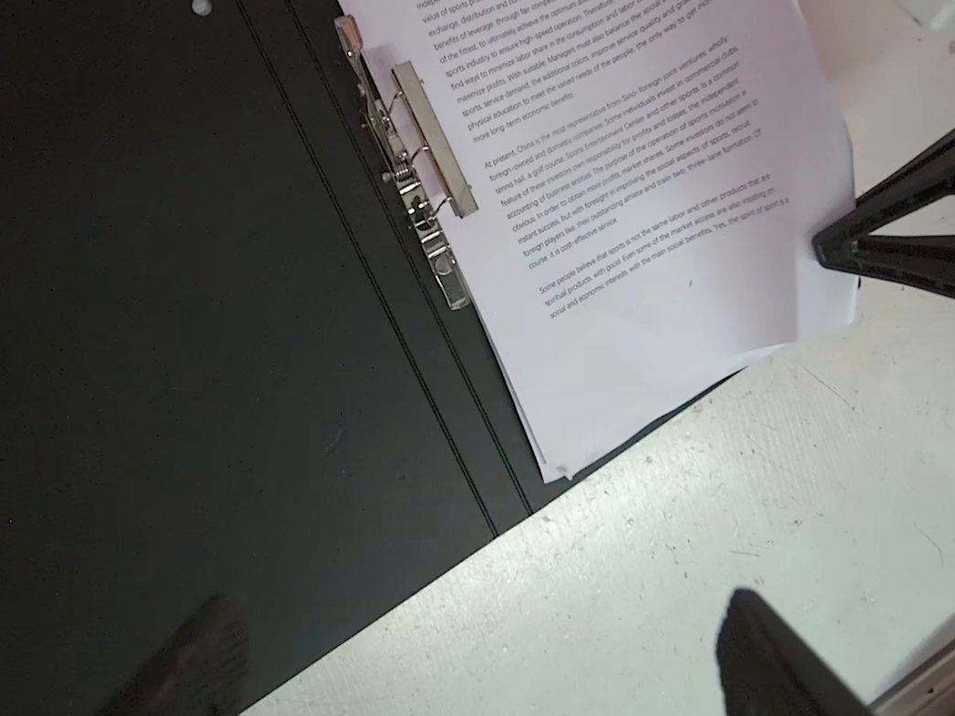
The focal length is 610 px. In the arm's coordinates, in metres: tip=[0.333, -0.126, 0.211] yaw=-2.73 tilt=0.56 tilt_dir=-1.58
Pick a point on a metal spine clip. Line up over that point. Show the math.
Metal spine clip: pixel (422, 211)
Going straight down, the gripper lands at: (358, 427)
Gap right in the image: about 0.030 m
Gap up in the image: about 0.095 m
Image right, in the arm's axes = (cos(yaw), sin(yaw)) = (cos(-2.73), sin(-2.73)) = (-0.916, -0.400)
Image up, in the arm's axes = (-sin(yaw), cos(yaw)) = (0.400, -0.916)
Move = gap right * image right + gap up * image up = 0.030 * (-0.916, -0.400) + 0.095 * (0.400, -0.916) = (0.011, -0.099) m
Target = tip + move = (0.333, -0.126) + (0.011, -0.099) = (0.344, -0.225) m
Distance to move = sqrt(0.011^2 + (-0.099)^2) = 0.100 m
Already lined up (within 0.02 m)? 0.100 >= 0.02, so no
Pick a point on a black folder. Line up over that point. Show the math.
Black folder: pixel (21, 249)
Going straight down, the gripper lands at: (358, 427)
Gap right in the image: about -0.137 m
Gap up in the image: about 0.075 m
Image right, in the arm's axes = (cos(yaw), sin(yaw)) = (cos(-2.73), sin(-2.73)) = (-0.916, -0.400)
Image up, in the arm's axes = (-sin(yaw), cos(yaw)) = (0.400, -0.916)
Move = gap right * image right + gap up * image up = -0.137 * (-0.916, -0.400) + 0.075 * (0.400, -0.916) = (0.155, -0.014) m
Target = tip + move = (0.333, -0.126) + (0.155, -0.014) = (0.488, -0.140) m
Distance to move = sqrt(0.155^2 + (-0.014)^2) = 0.156 m
Already lined up (within 0.02 m)? 0.156 >= 0.02, so no
